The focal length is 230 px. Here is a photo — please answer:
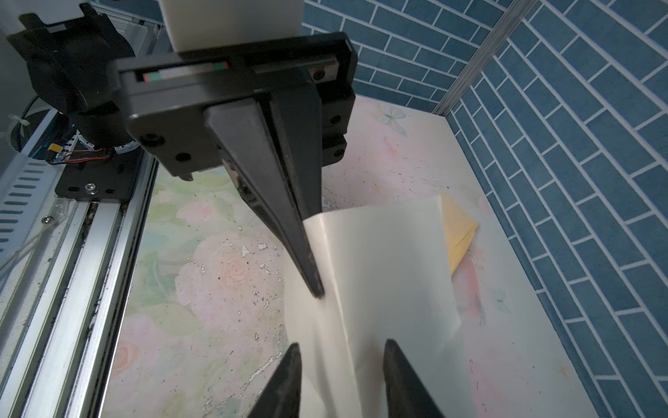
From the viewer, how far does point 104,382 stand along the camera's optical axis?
23.6cm

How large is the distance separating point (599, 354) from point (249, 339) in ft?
2.024

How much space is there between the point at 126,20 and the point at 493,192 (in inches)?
35.38

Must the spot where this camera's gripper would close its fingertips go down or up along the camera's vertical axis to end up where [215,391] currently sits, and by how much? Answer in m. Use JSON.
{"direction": "down", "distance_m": 0.124}

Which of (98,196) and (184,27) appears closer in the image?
(184,27)

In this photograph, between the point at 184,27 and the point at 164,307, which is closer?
the point at 184,27

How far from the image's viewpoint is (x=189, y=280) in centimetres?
29.5

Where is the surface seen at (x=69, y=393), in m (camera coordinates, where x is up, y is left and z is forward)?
(-0.153, 0.257, 0.222)

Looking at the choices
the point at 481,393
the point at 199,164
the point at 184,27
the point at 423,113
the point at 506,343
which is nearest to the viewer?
the point at 184,27

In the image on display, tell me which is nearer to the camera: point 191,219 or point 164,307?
point 164,307

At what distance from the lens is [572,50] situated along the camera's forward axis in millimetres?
486

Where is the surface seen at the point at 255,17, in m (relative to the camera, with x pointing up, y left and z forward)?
(0.078, 0.035, 0.097)

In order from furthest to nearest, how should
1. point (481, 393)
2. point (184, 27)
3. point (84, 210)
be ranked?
point (481, 393) > point (84, 210) > point (184, 27)

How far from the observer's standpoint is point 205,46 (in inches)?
3.83

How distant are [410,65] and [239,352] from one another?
0.732 meters

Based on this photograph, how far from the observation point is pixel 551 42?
0.523 metres

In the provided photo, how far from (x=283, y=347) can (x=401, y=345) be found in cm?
23.6

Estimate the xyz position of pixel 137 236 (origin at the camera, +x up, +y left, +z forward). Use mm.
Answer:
(-21, 263, 305)

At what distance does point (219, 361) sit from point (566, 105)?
753 millimetres

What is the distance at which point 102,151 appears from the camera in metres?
0.316

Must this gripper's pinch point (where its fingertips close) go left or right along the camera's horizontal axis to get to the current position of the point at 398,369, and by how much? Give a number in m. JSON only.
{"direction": "right", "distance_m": 0.020}

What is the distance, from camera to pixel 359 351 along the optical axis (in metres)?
0.091

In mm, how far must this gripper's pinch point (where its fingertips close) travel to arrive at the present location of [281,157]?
79

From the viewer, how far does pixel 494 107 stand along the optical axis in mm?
637

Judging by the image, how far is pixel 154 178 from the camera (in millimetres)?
351

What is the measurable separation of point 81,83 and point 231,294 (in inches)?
10.09

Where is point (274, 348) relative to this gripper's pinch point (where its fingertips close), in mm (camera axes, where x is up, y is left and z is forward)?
(-100, 80, 197)
